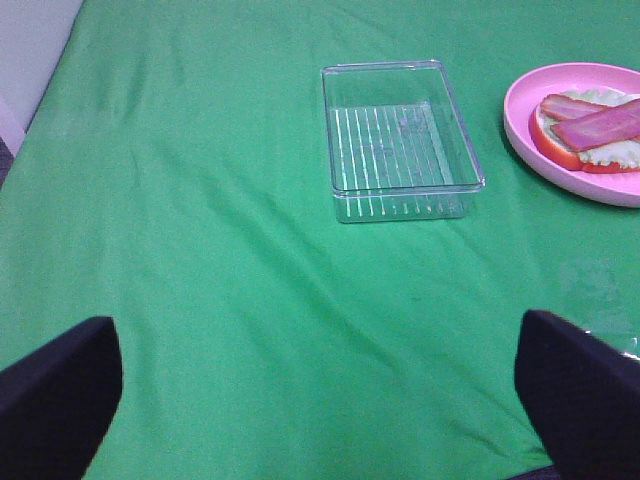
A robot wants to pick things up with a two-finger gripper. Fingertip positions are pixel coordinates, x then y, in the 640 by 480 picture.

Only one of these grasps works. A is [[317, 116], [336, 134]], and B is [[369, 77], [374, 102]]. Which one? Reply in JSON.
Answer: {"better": "B", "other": "finger_hits_object"}

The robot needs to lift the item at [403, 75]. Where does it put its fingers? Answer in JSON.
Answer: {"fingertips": [[312, 119], [341, 129]]}

